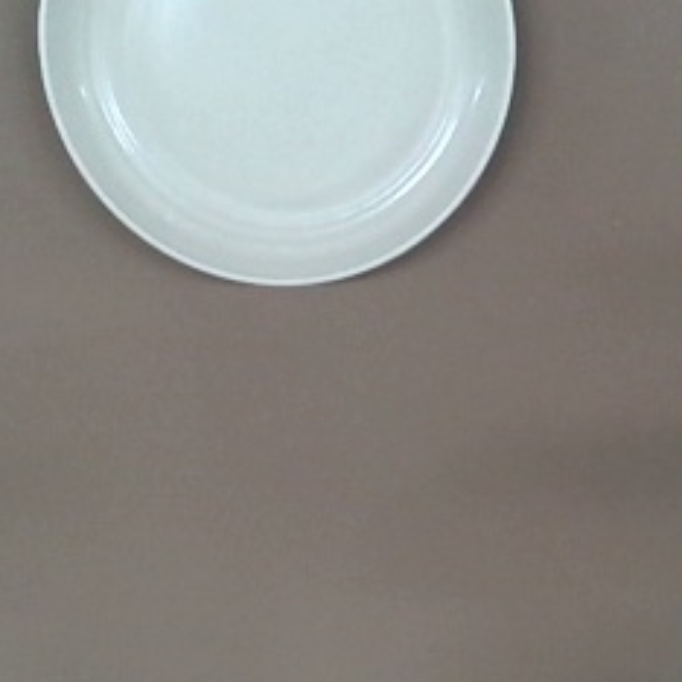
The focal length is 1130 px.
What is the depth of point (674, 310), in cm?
53.7
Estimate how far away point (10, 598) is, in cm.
58.5
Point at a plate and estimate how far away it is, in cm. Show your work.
Position in the image: (281, 24)
Opposite edges: (39, 40), (514, 40)
Apparent size = 514 − 39 = 475 px
Real size ≈ 19.8 cm
Distance = focal length × real size / apparent size = 1130 × 19.8 / 475 = 47.1 cm
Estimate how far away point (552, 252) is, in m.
0.53
